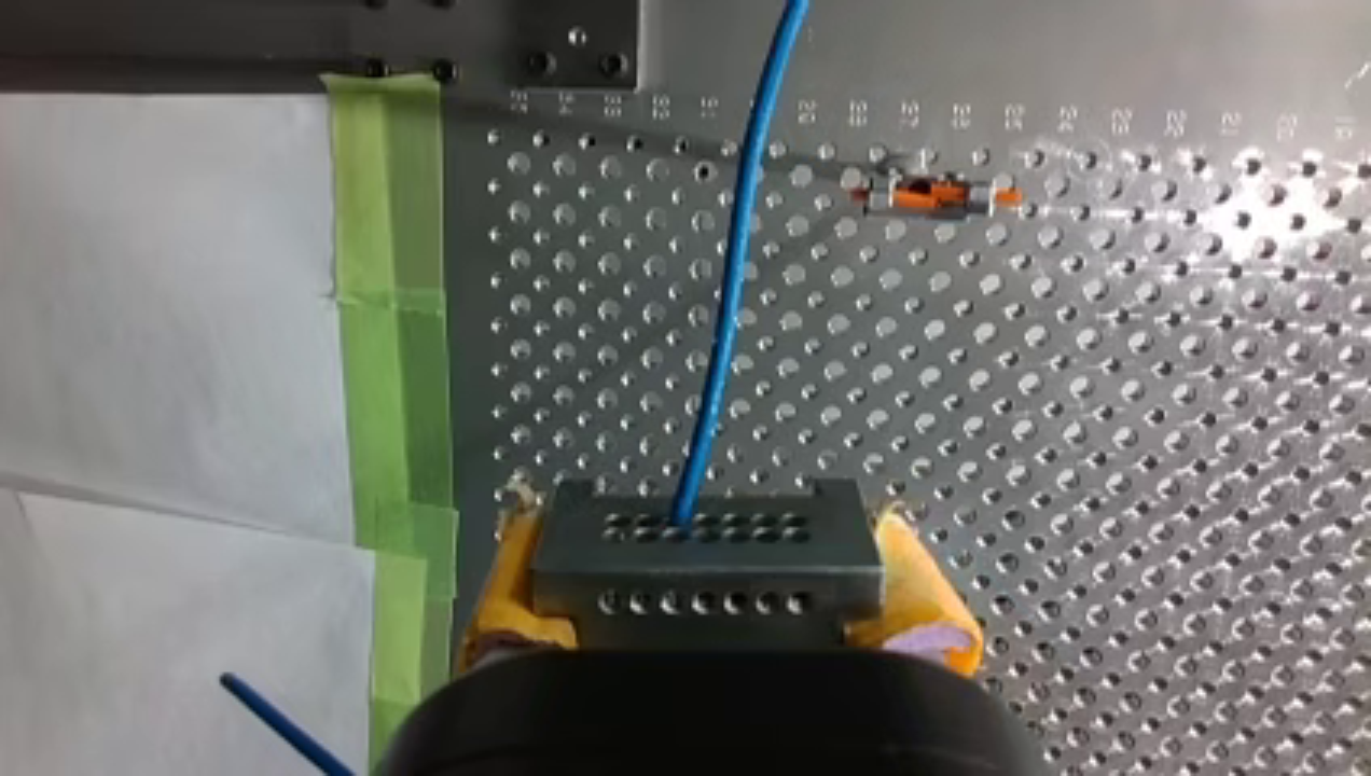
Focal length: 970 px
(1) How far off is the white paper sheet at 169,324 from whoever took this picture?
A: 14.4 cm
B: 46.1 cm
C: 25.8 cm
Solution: B
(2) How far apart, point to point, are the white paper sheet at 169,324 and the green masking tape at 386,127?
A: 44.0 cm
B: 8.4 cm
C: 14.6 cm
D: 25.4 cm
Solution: C
